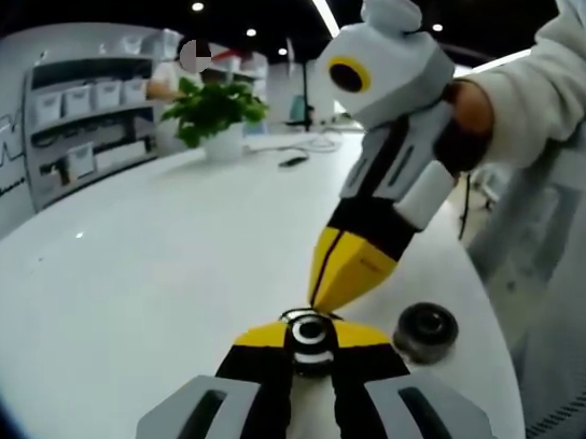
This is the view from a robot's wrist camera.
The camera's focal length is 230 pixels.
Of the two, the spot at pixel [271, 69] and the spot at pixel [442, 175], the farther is the spot at pixel [271, 69].
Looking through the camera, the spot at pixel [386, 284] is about 17.8 cm away.
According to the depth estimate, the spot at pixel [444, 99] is 10.1 cm from the camera.
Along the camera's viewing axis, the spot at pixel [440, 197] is 9.4 cm out.
